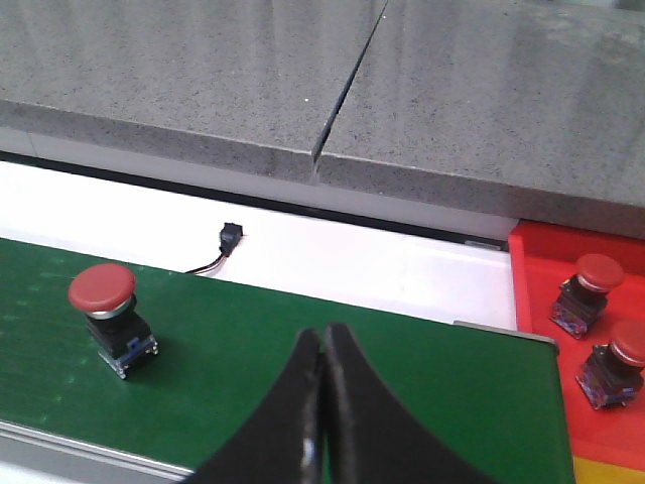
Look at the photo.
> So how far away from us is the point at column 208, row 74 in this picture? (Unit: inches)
24.7
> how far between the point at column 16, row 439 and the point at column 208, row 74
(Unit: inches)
18.0
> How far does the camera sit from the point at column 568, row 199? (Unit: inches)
18.8
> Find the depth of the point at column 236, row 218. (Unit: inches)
22.5
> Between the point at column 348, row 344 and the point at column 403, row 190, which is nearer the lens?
point at column 348, row 344
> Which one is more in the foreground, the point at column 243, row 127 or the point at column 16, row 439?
point at column 16, row 439
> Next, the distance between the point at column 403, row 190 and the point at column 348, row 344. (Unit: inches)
16.7
